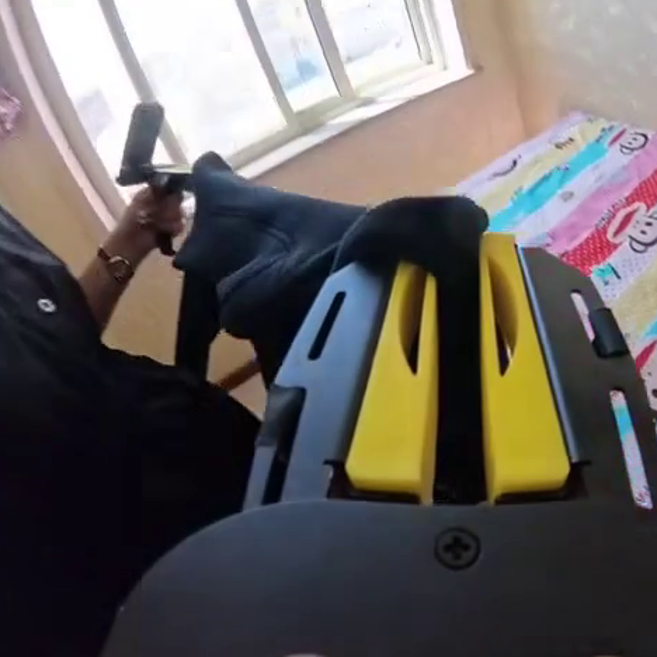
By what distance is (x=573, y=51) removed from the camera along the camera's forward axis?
1.25 metres

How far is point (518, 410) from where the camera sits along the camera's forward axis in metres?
0.07

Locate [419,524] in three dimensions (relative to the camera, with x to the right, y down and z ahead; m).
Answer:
(0.011, 0.029, 0.053)

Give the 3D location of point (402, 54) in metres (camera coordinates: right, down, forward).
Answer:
(0.317, -1.458, 1.745)

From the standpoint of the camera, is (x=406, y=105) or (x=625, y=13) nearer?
(x=625, y=13)

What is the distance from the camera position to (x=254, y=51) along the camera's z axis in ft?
5.04

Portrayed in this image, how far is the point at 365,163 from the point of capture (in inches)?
68.79

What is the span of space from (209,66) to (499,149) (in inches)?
63.05

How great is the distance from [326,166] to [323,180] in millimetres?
66

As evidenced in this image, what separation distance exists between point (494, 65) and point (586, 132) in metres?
0.69

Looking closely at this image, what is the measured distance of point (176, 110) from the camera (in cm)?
161.7

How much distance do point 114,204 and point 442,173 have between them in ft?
5.53

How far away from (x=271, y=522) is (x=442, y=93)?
2.06 metres

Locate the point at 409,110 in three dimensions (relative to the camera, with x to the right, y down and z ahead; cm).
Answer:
(34.4, -103.7, 165.8)

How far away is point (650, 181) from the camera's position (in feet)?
3.20

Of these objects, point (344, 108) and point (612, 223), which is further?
point (344, 108)

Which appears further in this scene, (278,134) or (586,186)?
(278,134)

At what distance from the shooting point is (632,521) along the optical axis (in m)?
0.04

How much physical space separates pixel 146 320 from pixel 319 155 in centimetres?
116.6

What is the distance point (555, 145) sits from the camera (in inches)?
53.30

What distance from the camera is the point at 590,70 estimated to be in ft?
4.02
